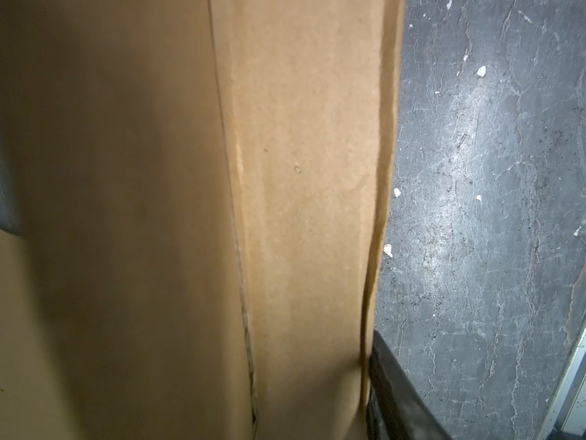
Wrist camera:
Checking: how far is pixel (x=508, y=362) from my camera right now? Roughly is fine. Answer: 236 mm
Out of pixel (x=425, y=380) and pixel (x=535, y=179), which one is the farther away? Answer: Pixel (x=425, y=380)
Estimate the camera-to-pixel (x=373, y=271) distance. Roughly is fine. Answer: 70 mm
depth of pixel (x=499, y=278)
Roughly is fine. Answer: 219 mm
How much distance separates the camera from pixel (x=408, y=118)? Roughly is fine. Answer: 202 mm
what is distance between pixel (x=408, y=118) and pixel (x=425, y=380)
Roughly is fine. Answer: 247 mm
